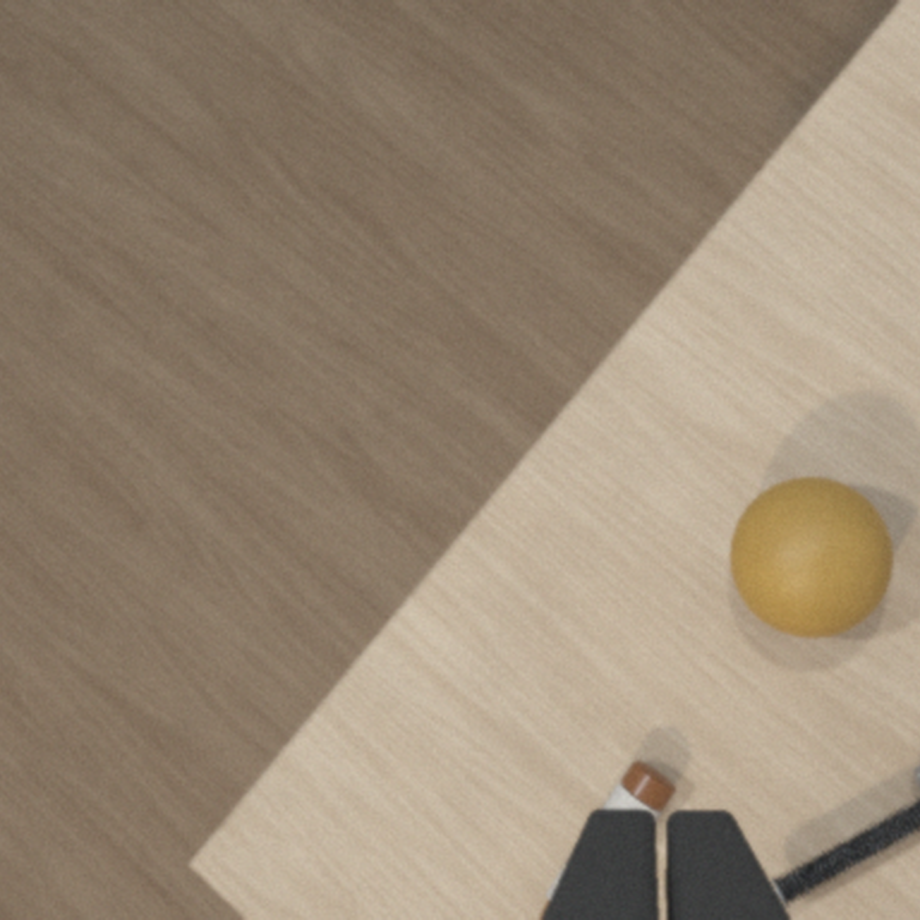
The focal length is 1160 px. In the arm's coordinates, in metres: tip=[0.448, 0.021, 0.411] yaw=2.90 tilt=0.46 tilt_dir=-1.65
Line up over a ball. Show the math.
Ball: pixel (810, 557)
Going straight down, the gripper lands at: (703, 676)
Error right in the image: about 0.036 m
Error up in the image: about 0.042 m
Image right, in the arm's axes = (cos(yaw), sin(yaw)) = (cos(2.90), sin(2.90)) = (-0.971, 0.239)
Image up, in the arm's axes = (-sin(yaw), cos(yaw)) = (-0.239, -0.971)
Move = error right * image right + error up * image up = 0.036 * (-0.971, 0.239) + 0.042 * (-0.239, -0.971) = (-0.045, -0.032) m
New position = tip + move = (0.448, 0.021) + (-0.045, -0.032) = (0.403, -0.011) m
Length of the move = sqrt((-0.045)^2 + (-0.032)^2) = 0.055 m
Lined up to begin with (within 0.02 m)? 0.055 >= 0.02, so no
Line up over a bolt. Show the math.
Bolt: pixel (890, 832)
Going straight down, the gripper lands at: (703, 676)
Error right in the image: about 0.064 m
Error up in the image: about -0.052 m
Image right, in the arm's axes = (cos(yaw), sin(yaw)) = (cos(2.90), sin(2.90)) = (-0.971, 0.239)
Image up, in the arm's axes = (-sin(yaw), cos(yaw)) = (-0.239, -0.971)
Move = error right * image right + error up * image up = 0.064 * (-0.971, 0.239) + (-0.052) * (-0.239, -0.971) = (-0.050, 0.066) m
New position = tip + move = (0.448, 0.021) + (-0.050, 0.066) = (0.398, 0.087) m
Length of the move = sqrt((-0.050)^2 + 0.066^2) = 0.083 m
Lined up to begin with (within 0.02 m)? 0.083 >= 0.02, so no
